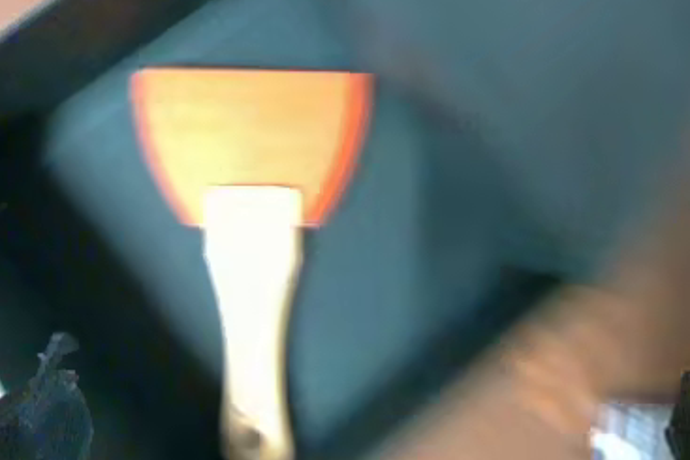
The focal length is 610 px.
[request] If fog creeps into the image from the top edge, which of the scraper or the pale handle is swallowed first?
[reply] The scraper
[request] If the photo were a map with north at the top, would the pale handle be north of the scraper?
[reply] No
